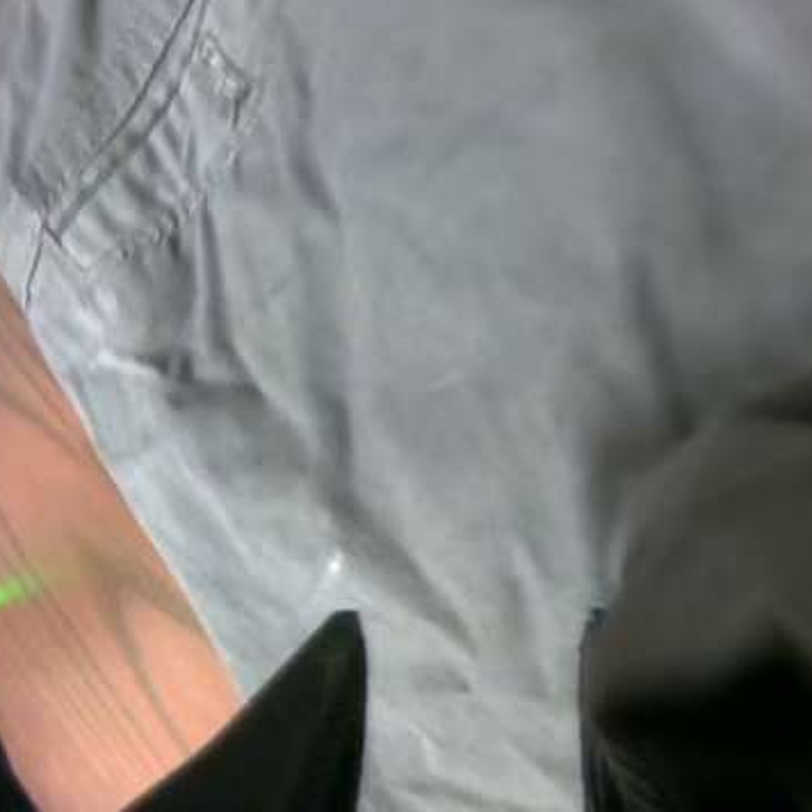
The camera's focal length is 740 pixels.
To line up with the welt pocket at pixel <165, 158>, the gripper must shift left.
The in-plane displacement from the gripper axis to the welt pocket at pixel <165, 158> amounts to 6.9 centimetres left and 5.2 centimetres up.
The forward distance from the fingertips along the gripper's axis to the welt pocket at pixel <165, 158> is 9.7 centimetres.
